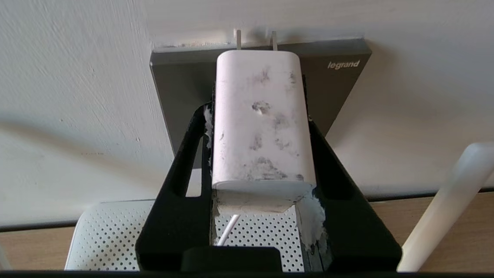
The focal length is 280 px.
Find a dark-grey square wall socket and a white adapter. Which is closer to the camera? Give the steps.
Dark-grey square wall socket: pixel (332, 59), depth: about 11.1 cm
White adapter: pixel (263, 168), depth: about 8.5 cm
Depths: 8.5 < 11.1
Closer to the camera: white adapter
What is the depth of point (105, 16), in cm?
9.8
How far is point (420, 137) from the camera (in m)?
0.186
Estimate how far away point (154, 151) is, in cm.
17.3
